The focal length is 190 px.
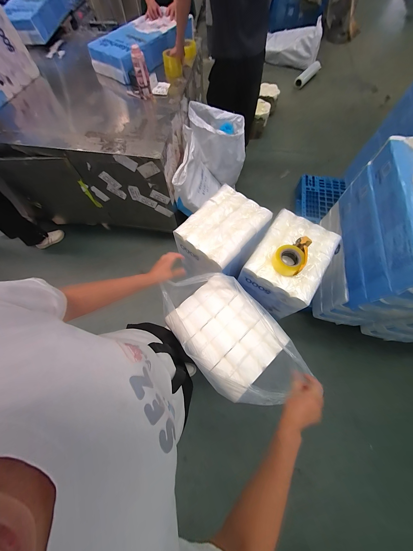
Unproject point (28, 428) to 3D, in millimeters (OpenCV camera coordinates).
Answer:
(-149, 128, 163)

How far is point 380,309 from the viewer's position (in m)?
0.881

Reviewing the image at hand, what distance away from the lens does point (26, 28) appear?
140.3 cm

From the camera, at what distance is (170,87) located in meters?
1.277

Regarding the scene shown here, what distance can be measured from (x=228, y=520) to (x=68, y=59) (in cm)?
264.6

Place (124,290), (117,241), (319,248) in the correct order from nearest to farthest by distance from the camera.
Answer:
1. (124,290)
2. (319,248)
3. (117,241)

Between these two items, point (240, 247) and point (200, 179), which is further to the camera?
point (200, 179)

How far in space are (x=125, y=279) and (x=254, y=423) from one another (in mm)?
1061

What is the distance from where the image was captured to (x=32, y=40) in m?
1.428

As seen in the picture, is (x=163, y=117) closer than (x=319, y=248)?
No

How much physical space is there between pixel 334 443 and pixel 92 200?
2.467 m

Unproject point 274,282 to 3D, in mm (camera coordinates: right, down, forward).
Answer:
(282, 30, 802)

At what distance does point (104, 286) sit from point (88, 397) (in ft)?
1.061

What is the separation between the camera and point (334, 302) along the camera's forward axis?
1071mm

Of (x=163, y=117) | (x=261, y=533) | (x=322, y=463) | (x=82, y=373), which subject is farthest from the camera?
(x=322, y=463)

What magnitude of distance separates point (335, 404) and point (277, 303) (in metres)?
1.370

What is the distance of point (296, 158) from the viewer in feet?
6.835

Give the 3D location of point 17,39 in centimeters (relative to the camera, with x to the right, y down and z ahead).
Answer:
(-115.5, -144.0, 118.4)

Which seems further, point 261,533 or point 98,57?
point 98,57

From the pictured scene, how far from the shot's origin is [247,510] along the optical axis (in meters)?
0.344

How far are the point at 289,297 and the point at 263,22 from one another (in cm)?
151.8

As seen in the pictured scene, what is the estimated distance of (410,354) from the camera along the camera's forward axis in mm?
1498

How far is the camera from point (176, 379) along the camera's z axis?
486mm
